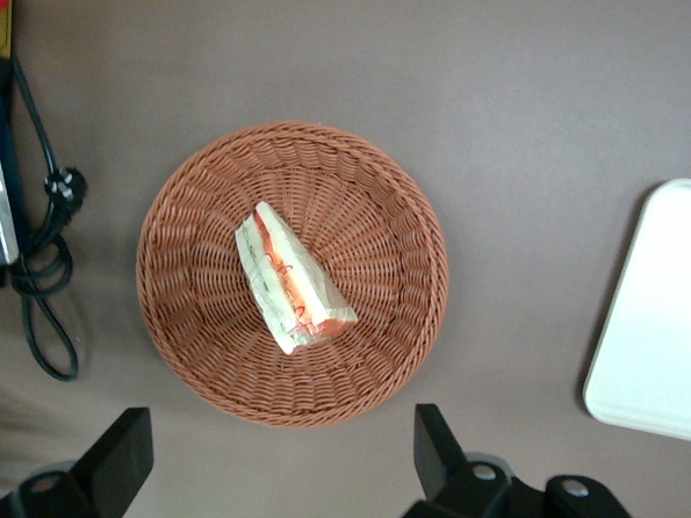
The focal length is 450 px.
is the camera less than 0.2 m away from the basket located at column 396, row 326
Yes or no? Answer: no
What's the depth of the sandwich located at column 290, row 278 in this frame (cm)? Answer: Around 37.5 cm.
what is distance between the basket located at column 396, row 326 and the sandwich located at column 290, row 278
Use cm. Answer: About 13.9 cm apart.
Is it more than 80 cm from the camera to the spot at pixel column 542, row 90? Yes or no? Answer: no
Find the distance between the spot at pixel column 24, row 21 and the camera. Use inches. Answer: Roughly 17.1 in.
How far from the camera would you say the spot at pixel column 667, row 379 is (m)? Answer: That's 0.486 m.
